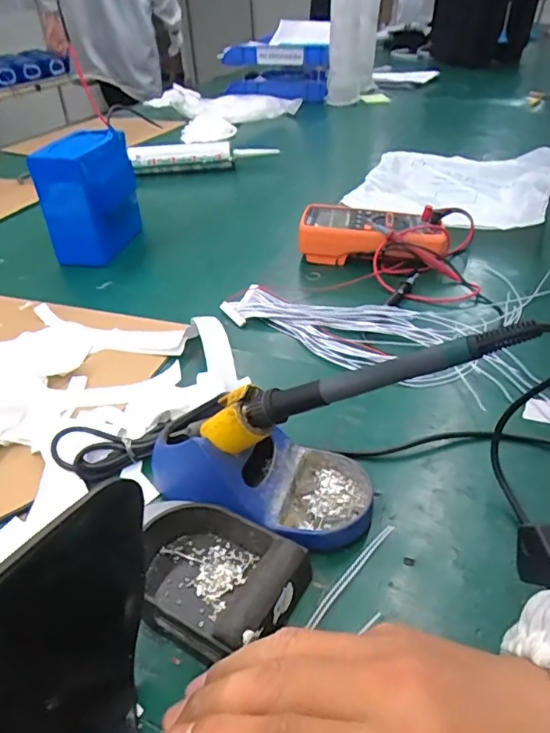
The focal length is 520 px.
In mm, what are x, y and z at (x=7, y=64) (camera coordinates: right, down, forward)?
(-1092, -1235, 2132)

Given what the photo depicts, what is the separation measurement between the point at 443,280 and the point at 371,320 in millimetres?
139

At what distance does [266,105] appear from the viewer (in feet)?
4.269

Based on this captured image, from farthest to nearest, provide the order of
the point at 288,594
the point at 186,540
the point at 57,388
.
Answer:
the point at 57,388 → the point at 186,540 → the point at 288,594

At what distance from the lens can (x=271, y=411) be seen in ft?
1.054

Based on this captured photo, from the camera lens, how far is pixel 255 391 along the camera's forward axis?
13.49 inches

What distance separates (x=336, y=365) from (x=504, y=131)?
2.963 feet

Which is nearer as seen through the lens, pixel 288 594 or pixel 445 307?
pixel 288 594

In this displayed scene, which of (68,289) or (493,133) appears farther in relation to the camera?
(493,133)

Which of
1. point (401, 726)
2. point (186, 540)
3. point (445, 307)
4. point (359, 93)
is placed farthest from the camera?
point (359, 93)

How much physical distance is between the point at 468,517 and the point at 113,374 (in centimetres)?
33.5

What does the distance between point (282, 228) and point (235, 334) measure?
50.9cm

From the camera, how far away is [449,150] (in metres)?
1.147

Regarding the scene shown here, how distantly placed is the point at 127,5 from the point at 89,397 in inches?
75.95

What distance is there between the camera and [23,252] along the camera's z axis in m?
0.733

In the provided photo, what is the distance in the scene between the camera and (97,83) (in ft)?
6.809

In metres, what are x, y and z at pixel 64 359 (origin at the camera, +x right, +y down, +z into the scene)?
(-0.208, -0.007, 0.515)

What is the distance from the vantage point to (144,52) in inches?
77.90

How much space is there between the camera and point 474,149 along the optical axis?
1.091 meters

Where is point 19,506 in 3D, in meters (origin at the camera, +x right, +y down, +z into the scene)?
(-0.186, 0.102, 0.379)

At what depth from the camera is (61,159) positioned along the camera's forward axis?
0.620 m

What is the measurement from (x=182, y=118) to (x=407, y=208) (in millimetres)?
761

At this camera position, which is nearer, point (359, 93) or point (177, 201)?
point (177, 201)
